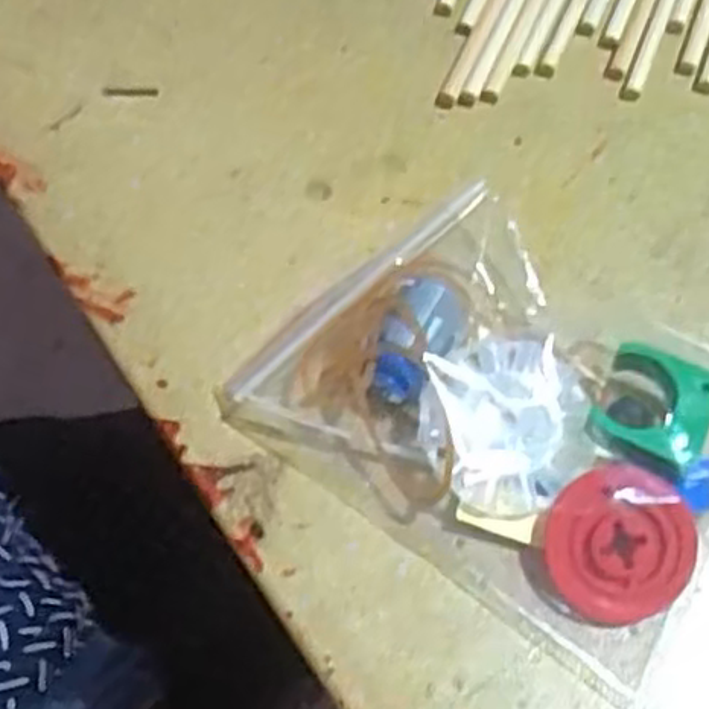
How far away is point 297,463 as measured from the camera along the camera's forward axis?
24.4cm

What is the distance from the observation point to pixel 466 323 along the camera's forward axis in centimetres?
23.8

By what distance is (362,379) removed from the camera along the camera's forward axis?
23.2cm

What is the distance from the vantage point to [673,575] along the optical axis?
0.221 m

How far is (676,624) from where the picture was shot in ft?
0.736

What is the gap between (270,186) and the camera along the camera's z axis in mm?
275

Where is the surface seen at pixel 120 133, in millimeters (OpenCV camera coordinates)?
(-64, -61, 281)

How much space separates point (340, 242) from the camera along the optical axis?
0.265 m

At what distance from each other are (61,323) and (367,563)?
1.051 meters

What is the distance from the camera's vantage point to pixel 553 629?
22.6 cm

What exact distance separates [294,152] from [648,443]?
12.4cm

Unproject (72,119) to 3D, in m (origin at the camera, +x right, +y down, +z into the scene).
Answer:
(-0.078, -0.065, 0.283)

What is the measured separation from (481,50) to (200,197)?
0.290 feet

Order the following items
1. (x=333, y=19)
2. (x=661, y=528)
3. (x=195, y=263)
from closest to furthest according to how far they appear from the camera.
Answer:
1. (x=661, y=528)
2. (x=195, y=263)
3. (x=333, y=19)

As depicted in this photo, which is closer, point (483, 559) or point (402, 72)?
point (483, 559)

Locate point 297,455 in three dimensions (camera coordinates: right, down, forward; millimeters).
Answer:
(-13, 24, 245)

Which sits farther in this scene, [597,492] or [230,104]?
[230,104]

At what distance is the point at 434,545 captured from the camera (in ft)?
0.770

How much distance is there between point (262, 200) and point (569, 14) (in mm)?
103

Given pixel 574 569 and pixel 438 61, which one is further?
pixel 438 61

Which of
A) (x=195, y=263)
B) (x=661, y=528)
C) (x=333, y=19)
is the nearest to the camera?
(x=661, y=528)

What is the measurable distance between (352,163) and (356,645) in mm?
125

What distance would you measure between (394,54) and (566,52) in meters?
0.049
